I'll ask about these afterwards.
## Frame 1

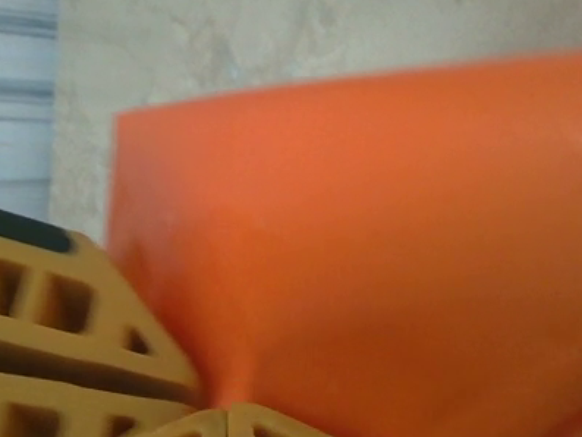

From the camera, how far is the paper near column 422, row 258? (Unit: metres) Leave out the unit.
0.07
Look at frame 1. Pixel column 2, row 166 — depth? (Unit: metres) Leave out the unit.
0.63
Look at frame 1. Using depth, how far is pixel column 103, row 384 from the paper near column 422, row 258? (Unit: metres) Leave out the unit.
0.06
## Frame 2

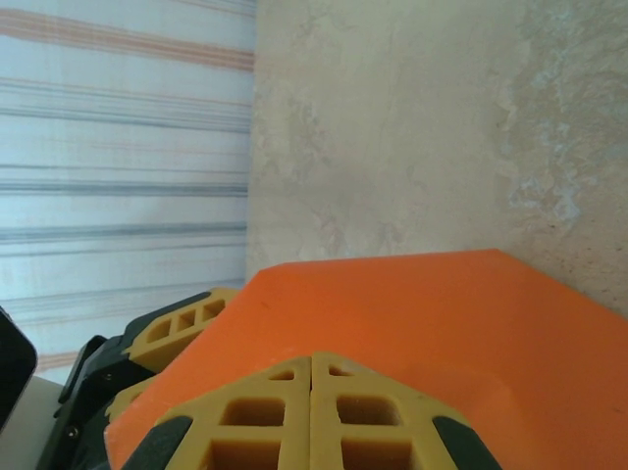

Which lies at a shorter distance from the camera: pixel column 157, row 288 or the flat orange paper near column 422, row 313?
flat orange paper near column 422, row 313
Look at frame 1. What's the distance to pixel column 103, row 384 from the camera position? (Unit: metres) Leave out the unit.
0.10
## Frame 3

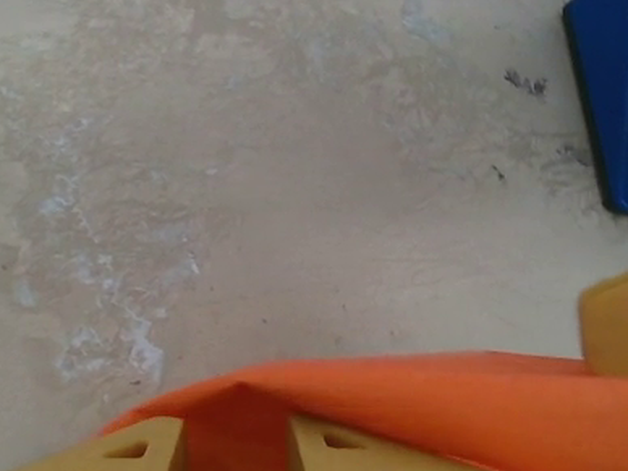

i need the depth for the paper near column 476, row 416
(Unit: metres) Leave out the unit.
0.08
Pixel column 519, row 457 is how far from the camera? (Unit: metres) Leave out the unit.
0.08
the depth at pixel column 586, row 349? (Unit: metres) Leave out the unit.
0.12
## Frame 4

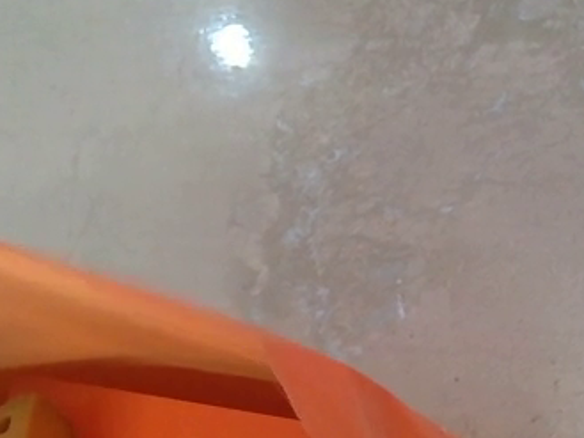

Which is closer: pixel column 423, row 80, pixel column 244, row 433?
pixel column 244, row 433
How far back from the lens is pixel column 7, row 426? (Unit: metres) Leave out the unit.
0.15
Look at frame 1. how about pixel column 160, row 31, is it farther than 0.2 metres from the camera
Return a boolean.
true
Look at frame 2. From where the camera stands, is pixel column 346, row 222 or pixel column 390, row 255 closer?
pixel column 390, row 255
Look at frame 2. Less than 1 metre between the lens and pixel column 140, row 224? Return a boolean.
true
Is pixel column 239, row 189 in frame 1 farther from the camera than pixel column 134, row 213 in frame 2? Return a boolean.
false
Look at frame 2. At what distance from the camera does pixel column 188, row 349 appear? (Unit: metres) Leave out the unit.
0.13
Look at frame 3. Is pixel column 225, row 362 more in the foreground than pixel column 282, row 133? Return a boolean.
true
